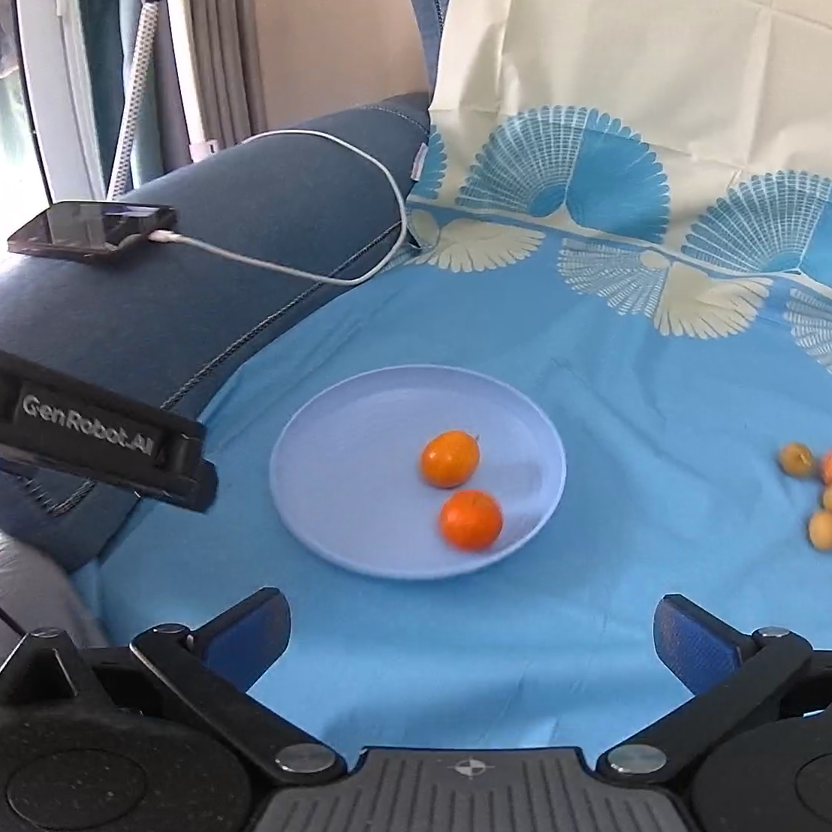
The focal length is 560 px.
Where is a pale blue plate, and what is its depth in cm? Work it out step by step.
Position in the image: (344, 471)
Opposite edges: (269, 472), (566, 472)
Span in pixels = 566 - 269 = 297 px
Physical span ≈ 19.1 cm
Distance from the camera = focal length · physical span / span in pixels = 560 · 19.1 / 297 = 36.0 cm
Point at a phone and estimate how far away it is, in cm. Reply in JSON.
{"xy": [91, 231], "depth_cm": 31.5}
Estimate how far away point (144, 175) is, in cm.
69.2
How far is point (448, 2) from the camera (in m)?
0.544
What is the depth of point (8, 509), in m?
0.253
